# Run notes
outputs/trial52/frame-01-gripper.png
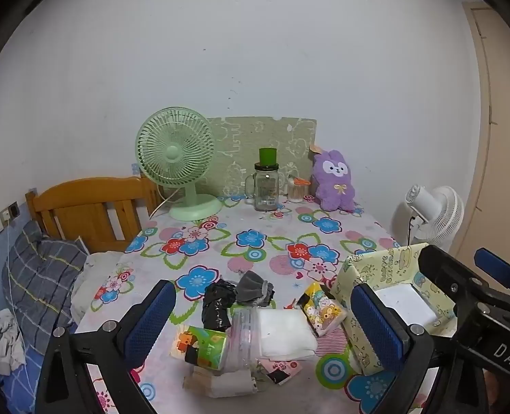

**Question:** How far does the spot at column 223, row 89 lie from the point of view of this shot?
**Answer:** ~61.2 centimetres

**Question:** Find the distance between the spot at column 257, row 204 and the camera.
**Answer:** ~63.2 centimetres

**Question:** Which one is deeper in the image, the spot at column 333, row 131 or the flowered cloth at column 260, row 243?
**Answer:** the spot at column 333, row 131

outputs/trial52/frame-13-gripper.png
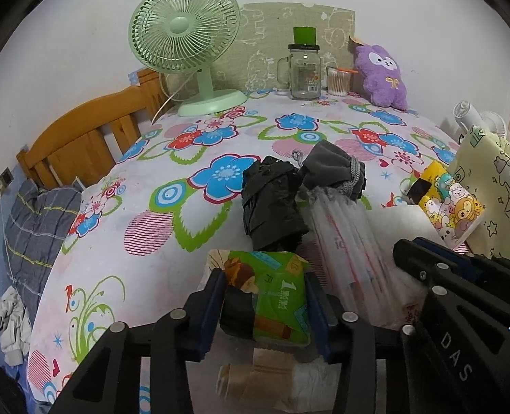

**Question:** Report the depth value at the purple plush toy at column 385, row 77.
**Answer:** ~37.9 centimetres

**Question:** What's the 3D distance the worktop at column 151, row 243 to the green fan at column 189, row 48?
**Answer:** ~34.4 centimetres

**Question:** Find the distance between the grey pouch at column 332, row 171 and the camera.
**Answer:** ~15.8 centimetres

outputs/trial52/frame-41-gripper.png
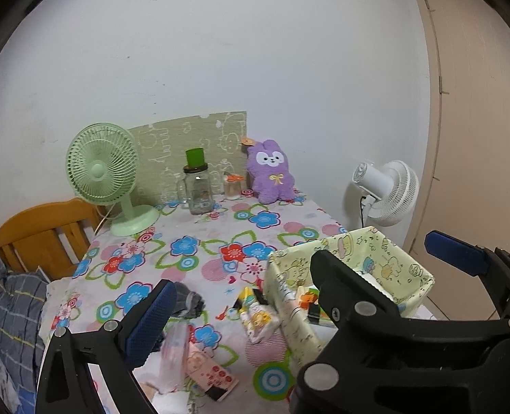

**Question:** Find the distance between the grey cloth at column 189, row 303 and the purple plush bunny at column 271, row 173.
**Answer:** ~45.3 centimetres

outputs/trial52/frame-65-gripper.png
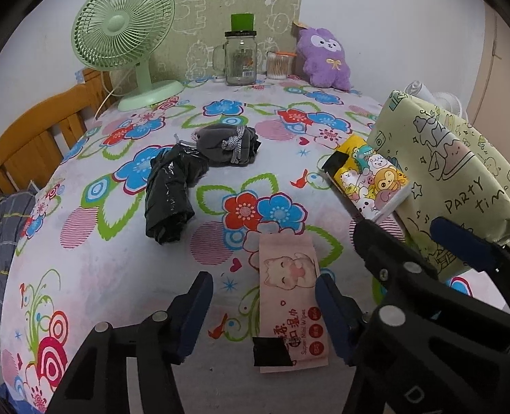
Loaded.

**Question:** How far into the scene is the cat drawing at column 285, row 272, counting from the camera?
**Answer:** ~12.4 centimetres

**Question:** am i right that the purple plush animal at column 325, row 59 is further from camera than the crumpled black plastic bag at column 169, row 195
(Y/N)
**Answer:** Y

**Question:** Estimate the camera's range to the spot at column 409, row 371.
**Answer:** ~2.9 centimetres

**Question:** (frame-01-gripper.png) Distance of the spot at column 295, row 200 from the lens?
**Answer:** ~70.3 centimetres

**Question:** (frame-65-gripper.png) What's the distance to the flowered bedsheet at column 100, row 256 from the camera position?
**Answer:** ~13.8 centimetres

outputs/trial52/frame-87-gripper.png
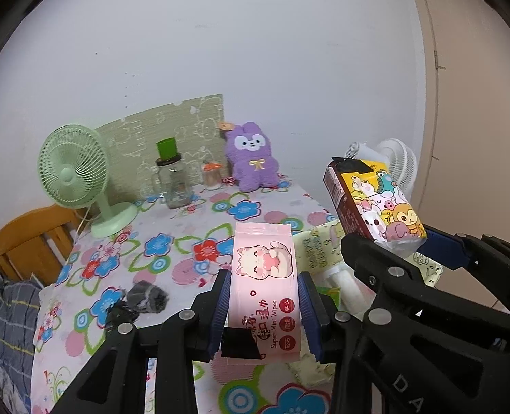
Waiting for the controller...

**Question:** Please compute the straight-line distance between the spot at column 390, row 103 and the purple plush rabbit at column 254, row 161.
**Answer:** ~74.2 centimetres

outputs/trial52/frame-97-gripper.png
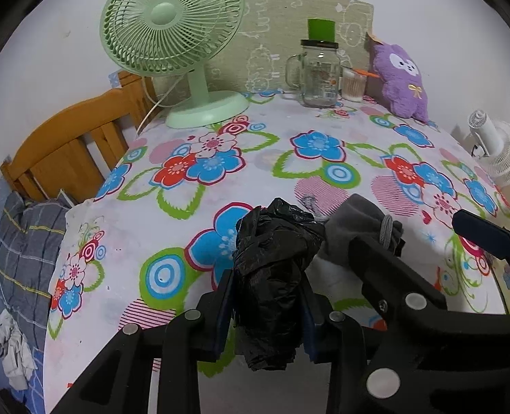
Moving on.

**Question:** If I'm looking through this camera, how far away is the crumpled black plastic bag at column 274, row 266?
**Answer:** ~9.6 centimetres

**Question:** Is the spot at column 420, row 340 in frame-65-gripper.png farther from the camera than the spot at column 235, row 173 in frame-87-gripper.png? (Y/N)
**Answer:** N

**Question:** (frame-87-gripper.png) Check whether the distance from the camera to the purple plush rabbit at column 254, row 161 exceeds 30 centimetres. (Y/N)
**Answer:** Y

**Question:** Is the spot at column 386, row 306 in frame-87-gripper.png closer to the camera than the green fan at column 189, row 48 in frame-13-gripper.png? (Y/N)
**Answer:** Y

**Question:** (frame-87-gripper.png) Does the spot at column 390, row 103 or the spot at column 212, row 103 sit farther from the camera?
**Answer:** the spot at column 390, row 103

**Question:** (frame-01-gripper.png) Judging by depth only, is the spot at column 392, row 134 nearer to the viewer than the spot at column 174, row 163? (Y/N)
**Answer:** N

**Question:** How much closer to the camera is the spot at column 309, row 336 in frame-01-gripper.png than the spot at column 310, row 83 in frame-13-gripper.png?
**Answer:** 17.9 centimetres

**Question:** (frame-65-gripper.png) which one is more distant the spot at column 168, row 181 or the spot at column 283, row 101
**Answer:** the spot at column 283, row 101

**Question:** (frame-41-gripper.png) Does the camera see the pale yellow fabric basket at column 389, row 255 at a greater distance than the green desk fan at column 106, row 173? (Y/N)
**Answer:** N

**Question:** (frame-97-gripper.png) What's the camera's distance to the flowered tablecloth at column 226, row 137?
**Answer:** ~29.7 centimetres

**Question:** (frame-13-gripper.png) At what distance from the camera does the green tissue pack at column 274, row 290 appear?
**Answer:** ~10.2 centimetres

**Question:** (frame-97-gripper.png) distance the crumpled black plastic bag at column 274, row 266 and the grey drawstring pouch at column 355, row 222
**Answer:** ~6.3 centimetres

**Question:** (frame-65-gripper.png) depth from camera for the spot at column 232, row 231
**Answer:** ~15.8 centimetres

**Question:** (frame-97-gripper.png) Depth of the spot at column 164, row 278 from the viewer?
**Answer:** ~14.9 centimetres

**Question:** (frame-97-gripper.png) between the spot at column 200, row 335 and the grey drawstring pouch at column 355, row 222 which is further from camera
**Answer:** the grey drawstring pouch at column 355, row 222

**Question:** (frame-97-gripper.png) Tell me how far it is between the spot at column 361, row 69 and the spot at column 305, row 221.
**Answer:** ~52.4 centimetres

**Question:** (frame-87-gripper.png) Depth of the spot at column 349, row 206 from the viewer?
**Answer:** ~11.2 centimetres

